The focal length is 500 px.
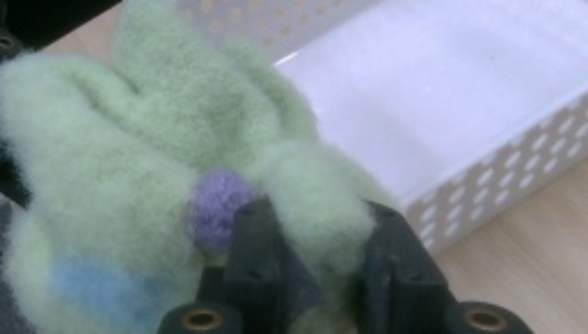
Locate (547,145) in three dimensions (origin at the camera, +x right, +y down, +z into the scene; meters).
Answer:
(0.113, -0.009, 0.230)

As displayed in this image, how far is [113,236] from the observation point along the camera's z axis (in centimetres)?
8.5

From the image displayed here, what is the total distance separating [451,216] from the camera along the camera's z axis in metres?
0.227

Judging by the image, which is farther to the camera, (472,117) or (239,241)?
(472,117)

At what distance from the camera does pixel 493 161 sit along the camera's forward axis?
0.683 feet

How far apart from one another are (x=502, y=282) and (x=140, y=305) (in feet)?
0.671

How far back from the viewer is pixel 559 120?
0.215 meters

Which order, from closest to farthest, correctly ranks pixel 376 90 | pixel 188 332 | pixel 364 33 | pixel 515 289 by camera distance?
1. pixel 188 332
2. pixel 515 289
3. pixel 376 90
4. pixel 364 33

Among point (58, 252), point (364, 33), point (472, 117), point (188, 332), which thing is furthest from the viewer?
point (364, 33)

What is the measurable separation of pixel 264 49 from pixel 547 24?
0.618ft

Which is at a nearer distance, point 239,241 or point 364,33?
point 239,241

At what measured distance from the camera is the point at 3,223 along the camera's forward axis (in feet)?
3.873

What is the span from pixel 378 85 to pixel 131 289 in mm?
277

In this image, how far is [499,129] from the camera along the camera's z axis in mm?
298

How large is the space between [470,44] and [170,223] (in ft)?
0.998

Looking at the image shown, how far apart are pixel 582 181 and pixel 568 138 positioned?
0.042 meters

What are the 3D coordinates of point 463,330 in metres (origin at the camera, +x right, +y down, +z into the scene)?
(0.022, 0.021, 0.065)

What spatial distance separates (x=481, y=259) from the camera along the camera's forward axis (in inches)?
9.97

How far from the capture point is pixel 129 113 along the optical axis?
9.6 cm

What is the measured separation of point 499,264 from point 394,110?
0.389ft

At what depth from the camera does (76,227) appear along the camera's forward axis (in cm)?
8.6

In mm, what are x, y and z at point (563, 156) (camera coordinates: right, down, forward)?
(131, -5, 251)

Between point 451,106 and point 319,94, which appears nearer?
point 451,106
